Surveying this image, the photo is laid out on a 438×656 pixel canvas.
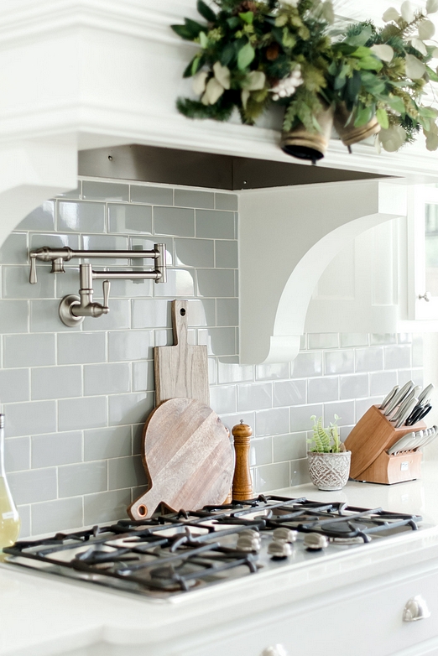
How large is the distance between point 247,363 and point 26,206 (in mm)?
1121

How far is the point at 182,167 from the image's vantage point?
8.07 feet

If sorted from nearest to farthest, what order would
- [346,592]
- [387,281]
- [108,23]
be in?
[108,23] < [346,592] < [387,281]

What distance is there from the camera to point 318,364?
299 centimetres

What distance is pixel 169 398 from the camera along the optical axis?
2.50 metres

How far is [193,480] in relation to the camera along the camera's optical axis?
247 centimetres

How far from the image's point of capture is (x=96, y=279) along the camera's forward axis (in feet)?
7.71

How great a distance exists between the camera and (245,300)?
2714mm

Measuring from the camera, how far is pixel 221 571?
1.92 m

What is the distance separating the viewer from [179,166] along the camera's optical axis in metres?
2.44

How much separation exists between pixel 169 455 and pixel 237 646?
713mm

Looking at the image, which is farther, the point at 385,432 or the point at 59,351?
the point at 385,432

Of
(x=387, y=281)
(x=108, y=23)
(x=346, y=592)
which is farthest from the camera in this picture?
(x=387, y=281)

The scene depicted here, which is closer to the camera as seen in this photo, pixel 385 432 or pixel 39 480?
pixel 39 480

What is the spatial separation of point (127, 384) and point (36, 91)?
0.99 meters

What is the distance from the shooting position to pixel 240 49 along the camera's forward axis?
5.47 ft

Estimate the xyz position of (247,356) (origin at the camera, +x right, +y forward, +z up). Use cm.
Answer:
(8, 271, -8)

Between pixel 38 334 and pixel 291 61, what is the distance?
2.95 feet

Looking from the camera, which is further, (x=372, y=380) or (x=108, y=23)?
(x=372, y=380)

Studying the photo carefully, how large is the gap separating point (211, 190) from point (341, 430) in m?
0.92

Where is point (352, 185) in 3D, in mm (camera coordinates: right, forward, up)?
(335, 2406, 356)

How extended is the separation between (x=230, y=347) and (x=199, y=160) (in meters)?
0.55

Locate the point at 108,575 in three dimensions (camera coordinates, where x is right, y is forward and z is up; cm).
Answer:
(-21, 181, -46)
